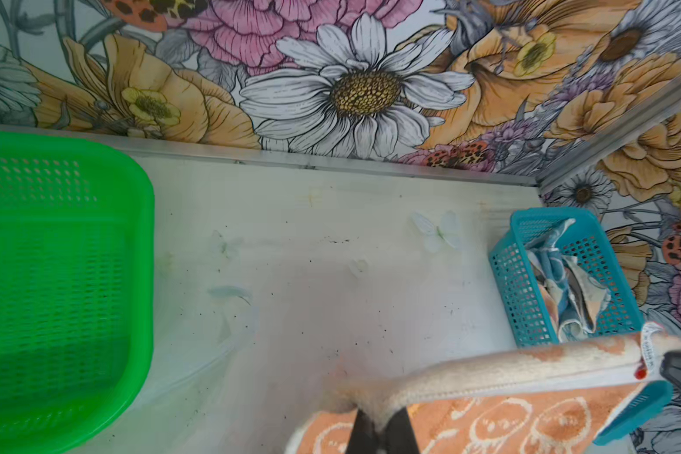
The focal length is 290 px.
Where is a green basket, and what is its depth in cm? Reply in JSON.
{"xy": [62, 193], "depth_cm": 32.0}
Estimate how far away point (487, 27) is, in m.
0.379
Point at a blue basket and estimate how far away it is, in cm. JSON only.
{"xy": [585, 242], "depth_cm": 62.5}
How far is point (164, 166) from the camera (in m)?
0.411
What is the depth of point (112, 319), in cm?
33.0
